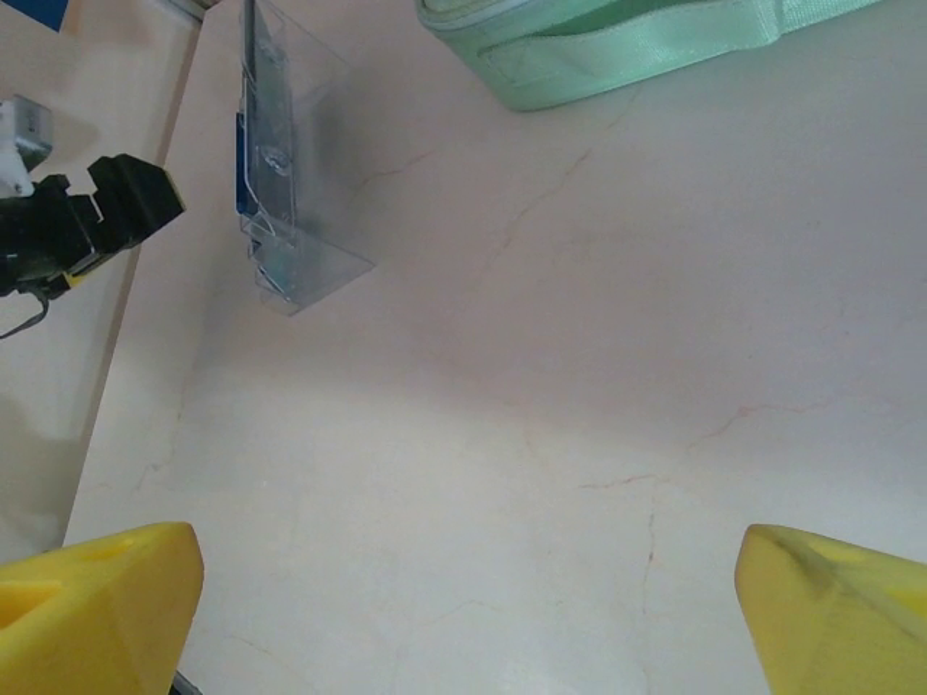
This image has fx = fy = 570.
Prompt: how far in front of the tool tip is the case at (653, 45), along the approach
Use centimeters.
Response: Approx. 23.6 cm.

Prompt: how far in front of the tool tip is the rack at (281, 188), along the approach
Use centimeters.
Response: Approx. 31.0 cm.

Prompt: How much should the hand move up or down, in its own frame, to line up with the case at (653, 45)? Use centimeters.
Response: Move 8.0 cm up.

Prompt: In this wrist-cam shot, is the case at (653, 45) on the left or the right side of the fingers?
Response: Right, judging by the image.

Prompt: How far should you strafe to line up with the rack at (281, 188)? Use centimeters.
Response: Should be 12.2 cm to the left.

